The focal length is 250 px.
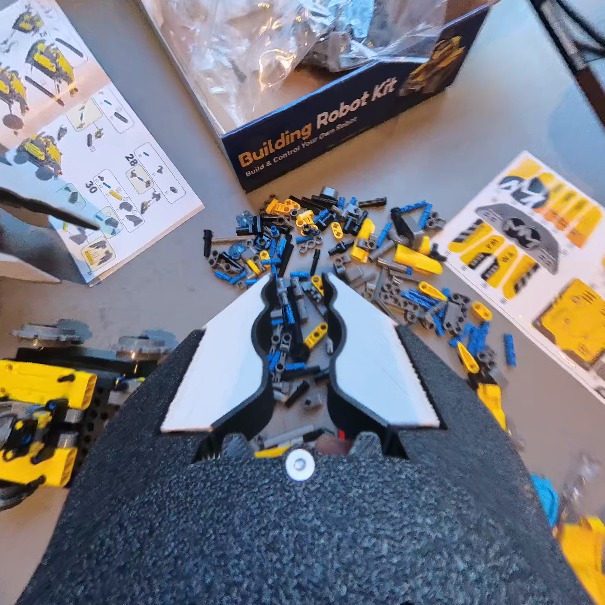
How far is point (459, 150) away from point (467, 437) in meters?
0.262

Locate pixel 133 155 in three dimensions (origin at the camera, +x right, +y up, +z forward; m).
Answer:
(-0.166, 0.144, 0.249)

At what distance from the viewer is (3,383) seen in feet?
0.584

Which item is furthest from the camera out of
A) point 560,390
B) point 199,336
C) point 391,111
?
point 391,111

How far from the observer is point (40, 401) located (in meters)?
0.174

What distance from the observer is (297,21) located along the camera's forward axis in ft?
0.685

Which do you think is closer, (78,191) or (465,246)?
(465,246)

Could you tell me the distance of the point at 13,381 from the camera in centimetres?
17.8

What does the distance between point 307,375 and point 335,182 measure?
0.571 feet

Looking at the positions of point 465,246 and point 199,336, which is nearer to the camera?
point 199,336

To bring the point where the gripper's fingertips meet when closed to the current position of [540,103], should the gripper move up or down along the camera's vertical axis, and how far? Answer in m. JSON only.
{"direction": "up", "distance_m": 0.170}

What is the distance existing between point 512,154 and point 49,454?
16.79 inches

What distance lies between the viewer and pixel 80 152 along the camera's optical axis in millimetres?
246

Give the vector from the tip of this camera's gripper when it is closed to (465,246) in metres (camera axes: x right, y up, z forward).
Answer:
(0.138, 0.034, 0.062)

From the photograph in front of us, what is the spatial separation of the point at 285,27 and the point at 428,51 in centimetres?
14.8

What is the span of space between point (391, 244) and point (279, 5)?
0.811ft

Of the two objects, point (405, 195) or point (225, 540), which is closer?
point (225, 540)

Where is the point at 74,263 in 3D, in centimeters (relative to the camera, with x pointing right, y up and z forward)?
(-21.2, 3.6, 23.5)

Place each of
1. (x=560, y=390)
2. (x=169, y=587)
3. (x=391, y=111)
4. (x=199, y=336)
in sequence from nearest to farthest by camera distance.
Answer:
1. (x=169, y=587)
2. (x=199, y=336)
3. (x=560, y=390)
4. (x=391, y=111)

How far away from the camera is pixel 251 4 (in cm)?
25.4

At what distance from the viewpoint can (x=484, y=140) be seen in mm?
231

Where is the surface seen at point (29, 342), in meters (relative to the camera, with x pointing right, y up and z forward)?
(-0.201, -0.029, 0.187)

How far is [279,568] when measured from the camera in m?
0.039

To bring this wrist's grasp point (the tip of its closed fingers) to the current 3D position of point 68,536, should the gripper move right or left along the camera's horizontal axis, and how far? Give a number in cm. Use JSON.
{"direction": "left", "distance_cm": 4.1}

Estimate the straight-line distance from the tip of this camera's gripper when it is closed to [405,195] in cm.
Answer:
14.4

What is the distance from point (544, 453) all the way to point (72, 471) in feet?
1.085

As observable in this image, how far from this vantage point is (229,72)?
249mm
